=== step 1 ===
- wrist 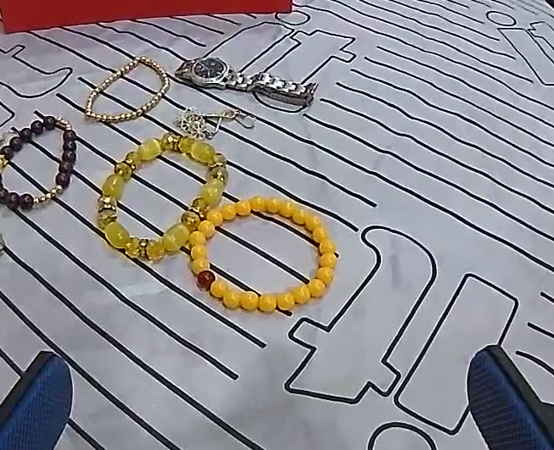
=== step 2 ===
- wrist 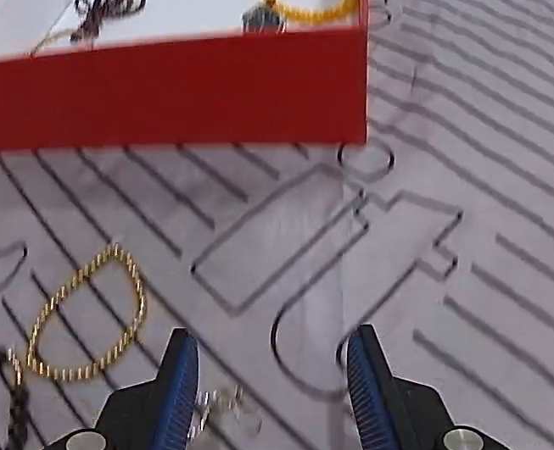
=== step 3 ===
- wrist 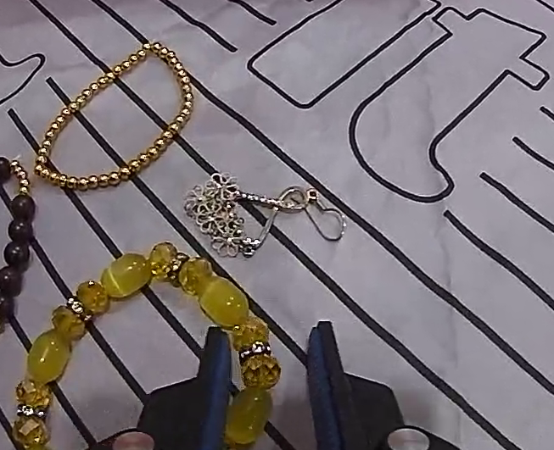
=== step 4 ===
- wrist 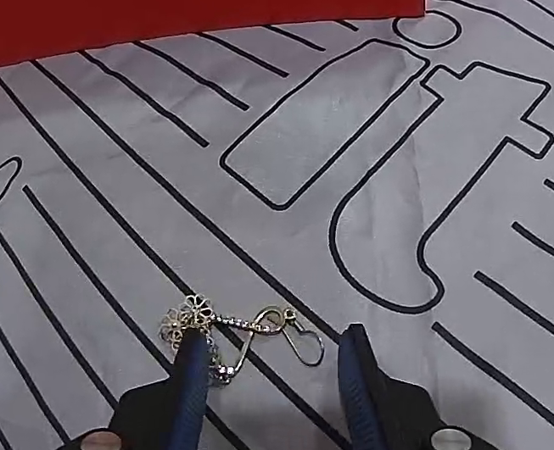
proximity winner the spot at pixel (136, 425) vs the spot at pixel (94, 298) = The spot at pixel (136, 425)
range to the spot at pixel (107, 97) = 0.195m
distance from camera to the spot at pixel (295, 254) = 0.147m
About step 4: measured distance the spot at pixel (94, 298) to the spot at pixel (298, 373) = 0.066m
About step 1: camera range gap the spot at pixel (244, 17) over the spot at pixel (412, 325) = 0.153m
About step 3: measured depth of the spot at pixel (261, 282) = 0.138m
